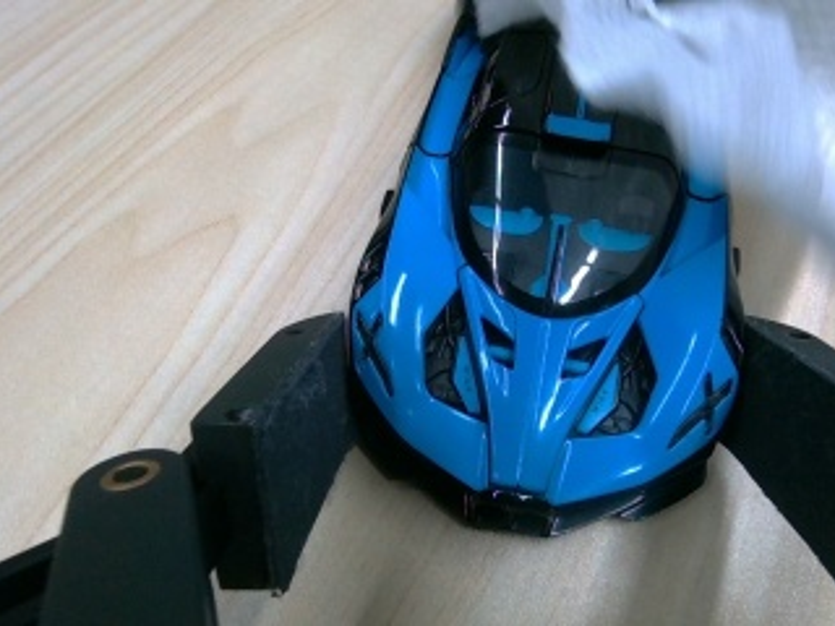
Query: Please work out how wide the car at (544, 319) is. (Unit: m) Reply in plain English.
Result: Edge to edge, the car at (544, 319) spans 0.058 meters.
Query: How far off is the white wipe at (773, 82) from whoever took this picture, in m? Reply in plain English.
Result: Along the camera's viewing axis, the white wipe at (773, 82) is 0.091 meters out.
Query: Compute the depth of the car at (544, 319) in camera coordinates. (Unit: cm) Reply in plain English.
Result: From where the picture was taken, the car at (544, 319) is about 8.4 centimeters away.
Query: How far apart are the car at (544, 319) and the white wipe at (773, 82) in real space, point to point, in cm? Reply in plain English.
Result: Between the car at (544, 319) and the white wipe at (773, 82), the distance is 5.4 centimeters.
